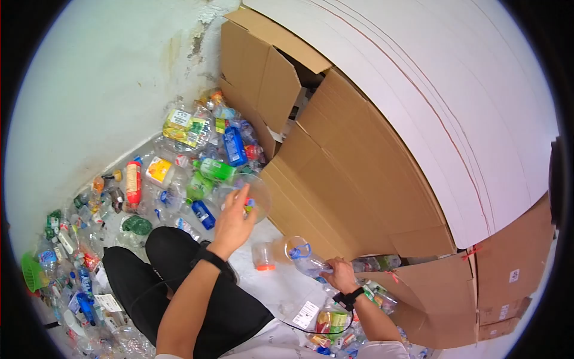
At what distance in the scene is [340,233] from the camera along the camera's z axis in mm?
815

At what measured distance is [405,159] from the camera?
1.342 ft

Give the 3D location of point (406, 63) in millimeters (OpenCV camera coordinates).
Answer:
(290, -285, 295)

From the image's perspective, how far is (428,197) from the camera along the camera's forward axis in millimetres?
395

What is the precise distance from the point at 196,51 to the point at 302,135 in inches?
22.86

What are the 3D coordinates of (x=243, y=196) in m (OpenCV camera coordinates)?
(-0.096, 0.031, 0.414)

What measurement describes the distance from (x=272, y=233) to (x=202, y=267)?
64.4 cm

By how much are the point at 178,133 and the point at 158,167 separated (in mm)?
187

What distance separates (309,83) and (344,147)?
0.313 meters

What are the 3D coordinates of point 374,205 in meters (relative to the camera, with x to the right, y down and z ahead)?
(0.312, 0.079, 0.582)

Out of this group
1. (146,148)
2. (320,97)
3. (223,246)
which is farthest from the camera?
(146,148)

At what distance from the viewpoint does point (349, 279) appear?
454 mm

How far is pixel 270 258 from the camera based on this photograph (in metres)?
0.841

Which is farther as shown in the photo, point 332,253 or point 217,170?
point 332,253

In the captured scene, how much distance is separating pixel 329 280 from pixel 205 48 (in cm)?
99.3

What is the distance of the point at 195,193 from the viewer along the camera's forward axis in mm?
771

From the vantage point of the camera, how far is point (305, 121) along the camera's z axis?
1.961ft

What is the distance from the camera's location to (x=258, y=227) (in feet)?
3.002

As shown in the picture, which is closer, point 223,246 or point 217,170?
point 223,246

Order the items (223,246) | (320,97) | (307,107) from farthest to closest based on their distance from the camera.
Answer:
(307,107)
(320,97)
(223,246)

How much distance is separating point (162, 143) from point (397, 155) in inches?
38.55

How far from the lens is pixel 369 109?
413mm
